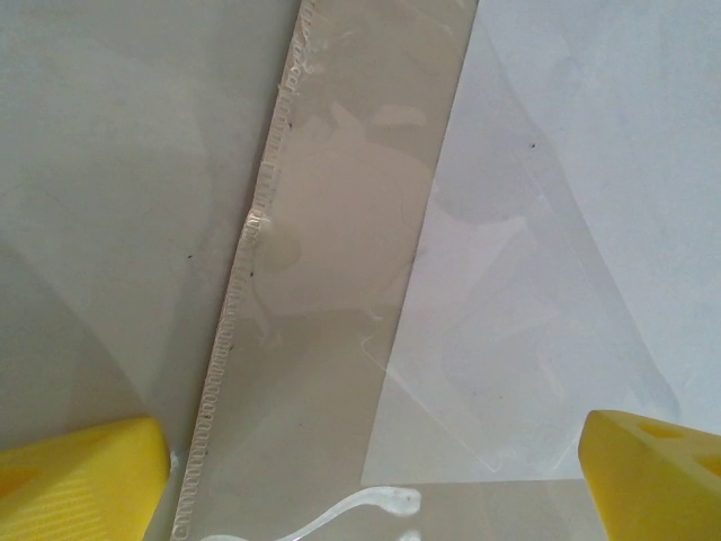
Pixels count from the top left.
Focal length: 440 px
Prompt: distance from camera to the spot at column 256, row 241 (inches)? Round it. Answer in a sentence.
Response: The distance between the lens and the spot at column 256, row 241 is 4 inches.

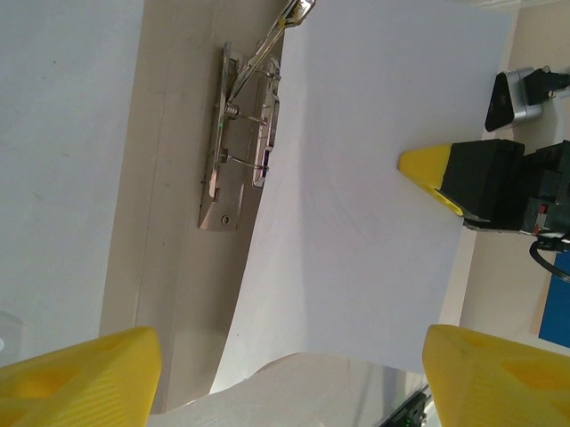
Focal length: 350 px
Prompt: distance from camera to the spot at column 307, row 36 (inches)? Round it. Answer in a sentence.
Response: The distance between the lens and the spot at column 307, row 36 is 9 inches.

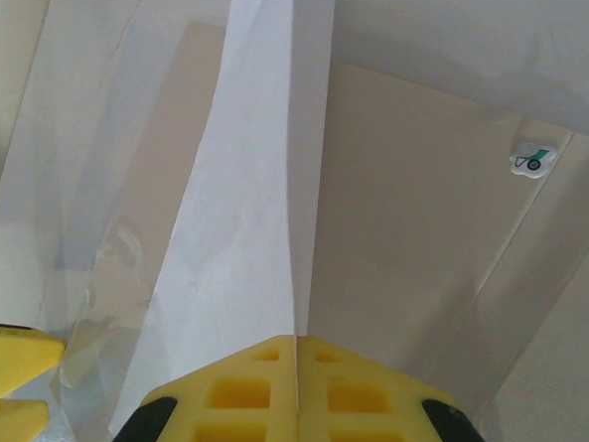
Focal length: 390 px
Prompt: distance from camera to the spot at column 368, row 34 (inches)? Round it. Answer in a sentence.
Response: The distance between the lens and the spot at column 368, row 34 is 7 inches.

